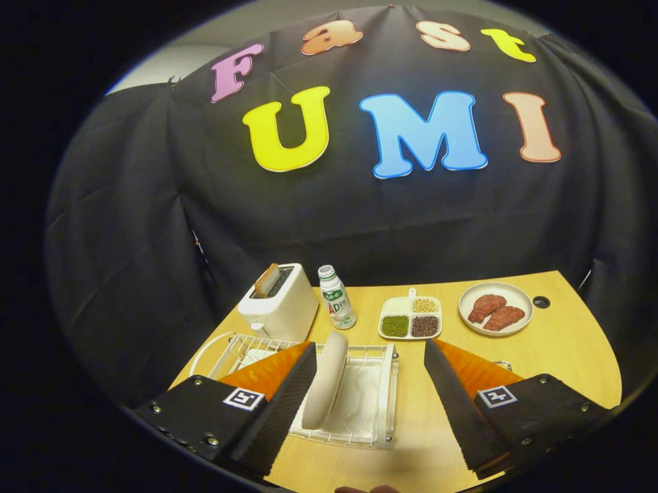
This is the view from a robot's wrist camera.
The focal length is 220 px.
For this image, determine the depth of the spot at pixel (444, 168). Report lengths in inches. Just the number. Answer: 21.5
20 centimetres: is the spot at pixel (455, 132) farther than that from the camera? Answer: Yes
